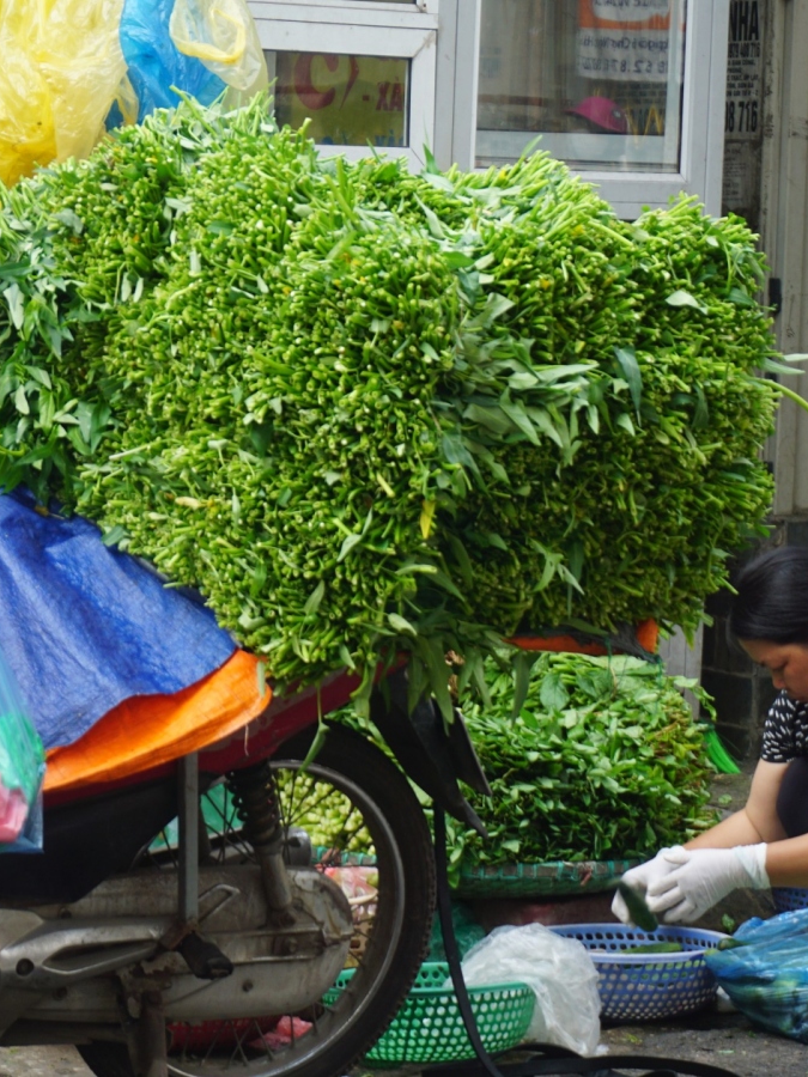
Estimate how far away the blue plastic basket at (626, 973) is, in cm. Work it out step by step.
Opposite edges: (553, 932), (718, 932)
Actual size ~ 35.3 cm
Size in the image = 718 - 553 = 165 px
Focal length ~ 2000 px
Distance = focal length * actual size / size in the image = 2000 * 35.3 / 165 = 427.9 cm
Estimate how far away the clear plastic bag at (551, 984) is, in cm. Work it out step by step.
Opposite edges: (481, 941), (604, 1054)
Actual size ~ 34.3 cm
Size in the image = sqrt((604 - 481)**2 + (1054 - 941)**2) = 167 px
Distance = focal length * actual size / size in the image = 2000 * 34.3 / 167 = 410.8 cm
